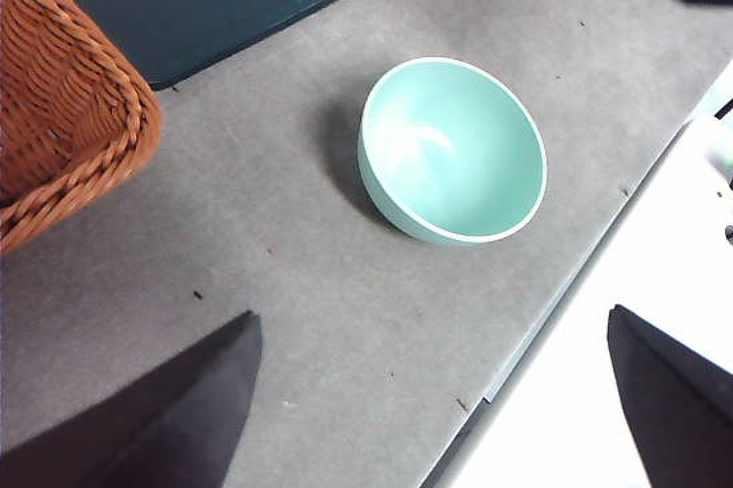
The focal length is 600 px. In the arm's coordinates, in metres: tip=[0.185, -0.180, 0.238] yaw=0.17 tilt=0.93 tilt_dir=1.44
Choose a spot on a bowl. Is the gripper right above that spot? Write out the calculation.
Bowl: at (455, 154)
Where the gripper would land: (278, 446)
Gap right in the picture: about 0.095 m
Gap up in the picture: about 0.186 m
Picture right, in the arm's axes = (cos(yaw), sin(yaw)) = (cos(0.17), sin(0.17)) = (0.986, 0.169)
Picture up, in the arm's axes = (-sin(yaw), cos(yaw)) = (-0.169, 0.986)
Move = gap right * picture right + gap up * picture up = 0.095 * (0.986, 0.169) + 0.186 * (-0.169, 0.986) = (0.062, 0.199) m
Goal = tip + move = (0.185, -0.180) + (0.062, 0.199) = (0.247, 0.019) m
Distance to move = sqrt(0.062^2 + 0.199^2) = 0.208 m
Lined up (within 0.02 m)? 0.208 >= 0.02, so no
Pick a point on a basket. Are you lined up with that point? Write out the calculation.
Basket: at (60, 99)
Where the gripper would land: (278, 446)
Gap right in the picture: about -0.129 m
Gap up in the picture: about 0.146 m
Picture right, in the arm's axes = (cos(yaw), sin(yaw)) = (cos(0.17), sin(0.17)) = (0.986, 0.169)
Picture up, in the arm's axes = (-sin(yaw), cos(yaw)) = (-0.169, 0.986)
Move = gap right * picture right + gap up * picture up = -0.129 * (0.986, 0.169) + 0.146 * (-0.169, 0.986) = (-0.152, 0.122) m
Goal = tip + move = (0.185, -0.180) + (-0.152, 0.122) = (0.033, -0.058) m
Distance to move = sqrt((-0.152)^2 + 0.122^2) = 0.195 m
Lined up (within 0.02 m)? 0.195 >= 0.02, so no
